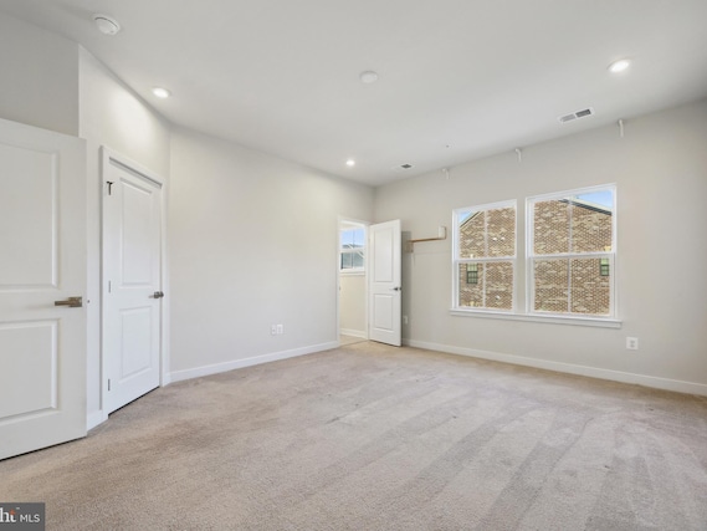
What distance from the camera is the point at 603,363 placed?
3.65 m

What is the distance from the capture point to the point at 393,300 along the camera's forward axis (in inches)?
217

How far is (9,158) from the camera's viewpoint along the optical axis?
207cm

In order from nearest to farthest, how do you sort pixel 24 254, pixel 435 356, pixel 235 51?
pixel 24 254, pixel 235 51, pixel 435 356

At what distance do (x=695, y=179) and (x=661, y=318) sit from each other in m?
1.39

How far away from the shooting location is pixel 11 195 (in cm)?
207

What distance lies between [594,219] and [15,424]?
541cm

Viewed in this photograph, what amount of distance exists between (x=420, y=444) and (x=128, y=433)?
2.07 metres

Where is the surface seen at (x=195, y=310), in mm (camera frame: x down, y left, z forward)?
(507, 1780, 3763)

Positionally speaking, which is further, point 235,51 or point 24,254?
point 235,51

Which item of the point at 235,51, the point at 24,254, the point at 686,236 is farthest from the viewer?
the point at 686,236

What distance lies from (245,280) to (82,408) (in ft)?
6.99

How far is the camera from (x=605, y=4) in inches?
79.9

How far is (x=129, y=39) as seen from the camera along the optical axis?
7.75ft

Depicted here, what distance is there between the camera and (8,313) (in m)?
2.04

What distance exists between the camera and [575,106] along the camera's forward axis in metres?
3.25

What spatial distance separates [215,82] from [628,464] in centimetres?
406

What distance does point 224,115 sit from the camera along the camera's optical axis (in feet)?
11.3

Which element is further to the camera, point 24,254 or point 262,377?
point 262,377

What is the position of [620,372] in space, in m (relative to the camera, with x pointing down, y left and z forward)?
(1.15, -2.88, 3.54)

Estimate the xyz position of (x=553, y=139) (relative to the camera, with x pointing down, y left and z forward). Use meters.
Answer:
(-1.54, -2.45, 4.04)

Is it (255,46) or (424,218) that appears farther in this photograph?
(424,218)

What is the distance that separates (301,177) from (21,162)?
3.15 meters
